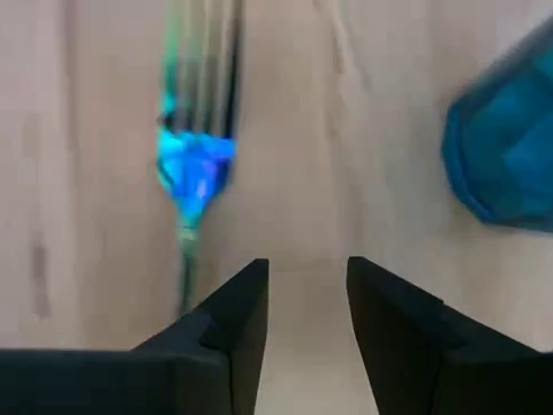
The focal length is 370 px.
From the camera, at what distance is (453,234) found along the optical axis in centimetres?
13.6

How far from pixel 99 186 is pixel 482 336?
0.364ft

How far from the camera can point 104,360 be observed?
0.112 ft

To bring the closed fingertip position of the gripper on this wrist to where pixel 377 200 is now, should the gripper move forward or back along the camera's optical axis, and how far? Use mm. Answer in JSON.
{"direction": "forward", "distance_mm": 24}

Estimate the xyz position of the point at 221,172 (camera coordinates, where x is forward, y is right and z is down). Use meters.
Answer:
(0.124, -0.018, -0.012)

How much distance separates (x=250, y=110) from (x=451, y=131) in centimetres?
7.5

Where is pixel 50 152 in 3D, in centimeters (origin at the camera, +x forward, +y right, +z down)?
(11.7, -7.1, -1.7)

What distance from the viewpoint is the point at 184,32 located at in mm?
127

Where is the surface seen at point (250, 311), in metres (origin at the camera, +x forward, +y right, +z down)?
(0.071, -0.005, 0.020)

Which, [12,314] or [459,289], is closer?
[12,314]

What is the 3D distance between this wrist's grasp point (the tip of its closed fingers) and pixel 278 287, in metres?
0.02

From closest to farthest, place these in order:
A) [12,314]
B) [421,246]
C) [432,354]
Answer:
[432,354], [12,314], [421,246]

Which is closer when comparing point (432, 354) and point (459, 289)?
point (432, 354)

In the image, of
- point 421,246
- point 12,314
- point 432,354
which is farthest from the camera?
point 421,246

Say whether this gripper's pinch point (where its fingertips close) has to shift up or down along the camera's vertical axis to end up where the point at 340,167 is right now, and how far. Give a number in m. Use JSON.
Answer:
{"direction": "up", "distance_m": 0.034}

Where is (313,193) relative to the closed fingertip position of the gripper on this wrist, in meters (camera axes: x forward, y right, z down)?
(0.020, 0.002, -0.025)

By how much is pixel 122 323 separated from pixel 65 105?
7.2cm

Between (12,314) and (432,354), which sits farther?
(12,314)

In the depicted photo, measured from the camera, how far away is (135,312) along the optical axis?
4.62 inches

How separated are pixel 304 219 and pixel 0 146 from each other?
99 millimetres

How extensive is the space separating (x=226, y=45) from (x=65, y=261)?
88 millimetres

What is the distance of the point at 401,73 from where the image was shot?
138 millimetres

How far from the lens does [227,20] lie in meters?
0.13

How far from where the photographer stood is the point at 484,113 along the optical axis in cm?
12.5

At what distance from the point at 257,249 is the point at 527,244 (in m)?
0.10

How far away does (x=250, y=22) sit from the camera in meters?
0.13

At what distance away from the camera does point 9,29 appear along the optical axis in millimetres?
118
